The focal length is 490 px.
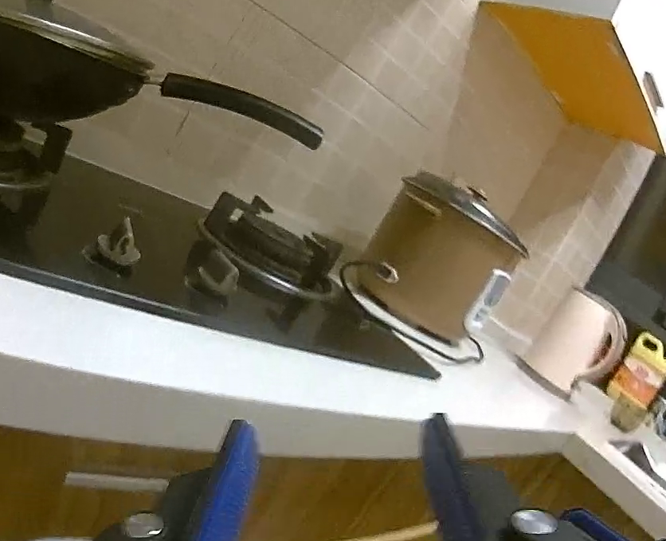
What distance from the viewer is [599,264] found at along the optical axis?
1.460 meters

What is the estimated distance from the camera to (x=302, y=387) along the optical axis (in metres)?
0.377

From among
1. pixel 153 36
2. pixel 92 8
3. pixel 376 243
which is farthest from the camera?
pixel 376 243

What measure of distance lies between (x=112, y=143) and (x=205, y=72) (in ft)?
0.644

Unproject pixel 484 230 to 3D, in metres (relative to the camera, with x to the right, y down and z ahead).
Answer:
(0.252, -0.069, 0.790)

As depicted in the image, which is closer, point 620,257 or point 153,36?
point 153,36

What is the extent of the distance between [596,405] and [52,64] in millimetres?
1415

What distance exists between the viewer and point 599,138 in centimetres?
124.7

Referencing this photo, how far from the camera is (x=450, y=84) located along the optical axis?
105.5cm

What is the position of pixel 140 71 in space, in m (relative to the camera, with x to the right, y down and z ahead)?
(-0.180, -0.190, 0.411)

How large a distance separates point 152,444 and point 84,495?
73 millimetres

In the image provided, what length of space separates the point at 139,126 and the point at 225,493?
78.8 cm

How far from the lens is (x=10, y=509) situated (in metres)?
0.258

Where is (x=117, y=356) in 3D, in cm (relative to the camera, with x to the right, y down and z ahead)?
(-13.1, 5.0, 27.3)

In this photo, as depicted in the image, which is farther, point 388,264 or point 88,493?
point 388,264

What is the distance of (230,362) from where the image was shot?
0.351 meters

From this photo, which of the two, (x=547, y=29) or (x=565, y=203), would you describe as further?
(x=565, y=203)

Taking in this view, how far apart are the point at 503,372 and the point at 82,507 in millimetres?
818

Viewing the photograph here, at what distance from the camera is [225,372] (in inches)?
13.08

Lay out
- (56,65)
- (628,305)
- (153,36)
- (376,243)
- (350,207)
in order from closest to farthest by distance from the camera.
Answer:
(56,65) < (153,36) < (376,243) < (350,207) < (628,305)

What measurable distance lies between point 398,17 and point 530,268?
77.4 centimetres

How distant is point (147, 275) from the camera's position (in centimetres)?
39.3

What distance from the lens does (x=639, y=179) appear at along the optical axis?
132.5 centimetres
